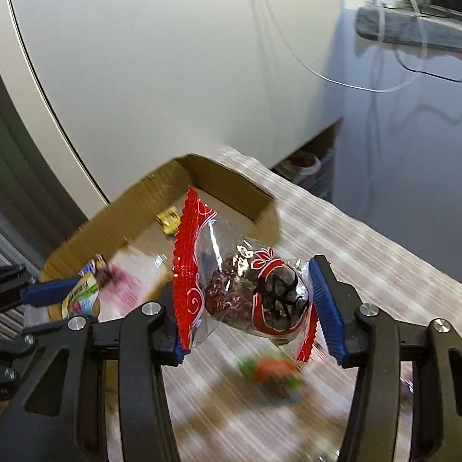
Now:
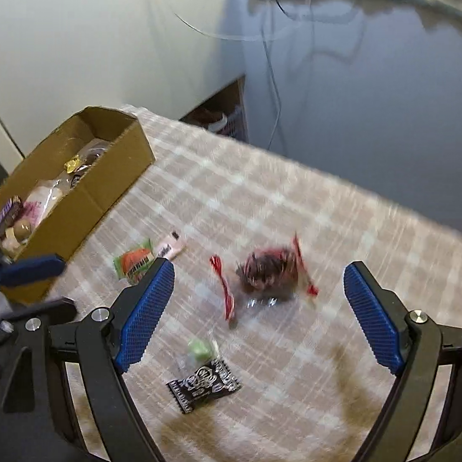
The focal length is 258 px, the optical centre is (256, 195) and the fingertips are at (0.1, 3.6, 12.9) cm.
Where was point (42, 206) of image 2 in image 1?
[143, 288]
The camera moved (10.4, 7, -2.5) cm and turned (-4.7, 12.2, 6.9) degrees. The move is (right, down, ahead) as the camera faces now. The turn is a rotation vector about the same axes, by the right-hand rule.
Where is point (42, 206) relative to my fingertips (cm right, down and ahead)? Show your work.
In image 1: (143, 288)
Lens distortion: too large to triangulate
Depth ≈ 21.5 cm
Right of the camera ≈ -24.1 cm
Down from the camera ≈ 1.3 cm
Offset = (right, down, depth) - fingertips = (-24.1, 1.3, 21.5) - (0.1, 3.6, 12.9) = (-24.2, -2.3, 8.6) cm
Between the fingers? no
